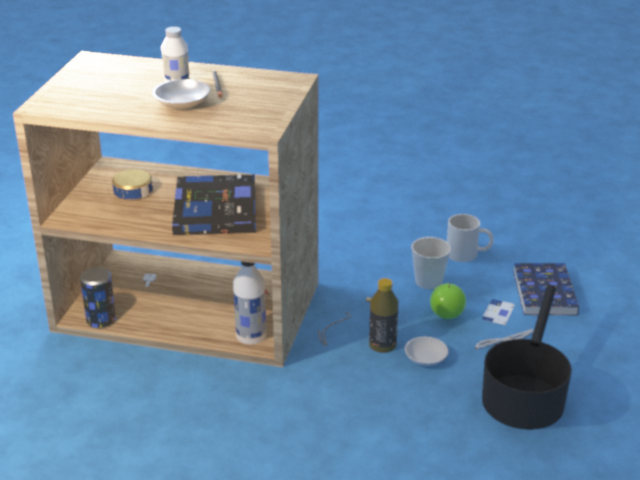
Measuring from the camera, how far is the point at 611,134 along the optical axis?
3.174 m

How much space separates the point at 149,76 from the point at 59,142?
23.5 cm

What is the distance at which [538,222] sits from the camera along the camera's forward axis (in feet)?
9.026

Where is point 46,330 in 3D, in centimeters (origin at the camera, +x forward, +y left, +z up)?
(236.5, 60.2, -19.9)

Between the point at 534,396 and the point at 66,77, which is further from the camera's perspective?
the point at 66,77

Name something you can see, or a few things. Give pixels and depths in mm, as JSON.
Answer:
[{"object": "bottle", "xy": [383, 318], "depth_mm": 2248}, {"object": "can", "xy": [98, 297], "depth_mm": 2294}]

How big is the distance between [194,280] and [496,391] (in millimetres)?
783

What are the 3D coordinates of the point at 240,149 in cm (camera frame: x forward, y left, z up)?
(309.3, 22.9, 26.0)

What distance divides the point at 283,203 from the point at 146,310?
1.651ft

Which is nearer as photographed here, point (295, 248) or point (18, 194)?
point (295, 248)

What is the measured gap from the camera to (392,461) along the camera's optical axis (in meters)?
2.020

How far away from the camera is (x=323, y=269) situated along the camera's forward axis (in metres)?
2.568

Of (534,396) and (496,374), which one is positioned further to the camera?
(496,374)

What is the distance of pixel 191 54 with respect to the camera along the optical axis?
145.22 inches

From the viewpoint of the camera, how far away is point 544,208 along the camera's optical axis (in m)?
2.811

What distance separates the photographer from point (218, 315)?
2.381 m

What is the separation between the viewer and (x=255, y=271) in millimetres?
2223

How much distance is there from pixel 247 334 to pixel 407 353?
34.0 cm
